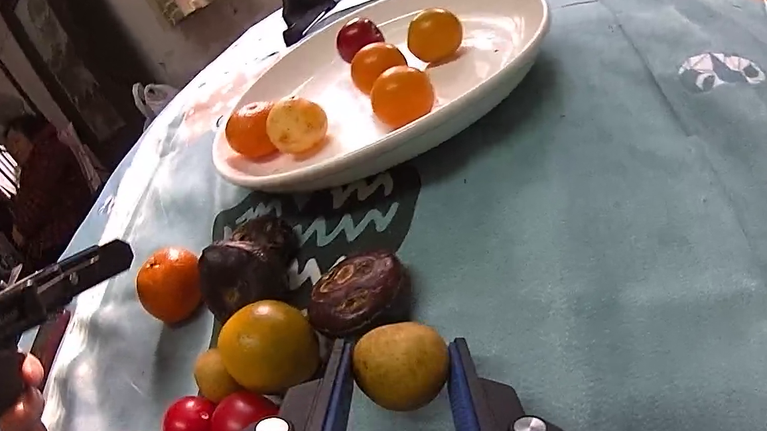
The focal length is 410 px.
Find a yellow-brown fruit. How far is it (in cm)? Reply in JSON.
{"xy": [399, 375], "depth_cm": 10.7}
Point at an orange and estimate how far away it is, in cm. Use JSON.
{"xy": [167, 282], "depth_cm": 20.3}
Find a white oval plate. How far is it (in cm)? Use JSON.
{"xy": [512, 68], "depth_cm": 17.5}
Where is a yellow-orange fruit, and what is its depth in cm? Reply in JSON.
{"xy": [268, 345], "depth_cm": 14.0}
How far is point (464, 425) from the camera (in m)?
0.088
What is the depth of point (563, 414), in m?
0.110
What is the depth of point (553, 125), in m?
0.188
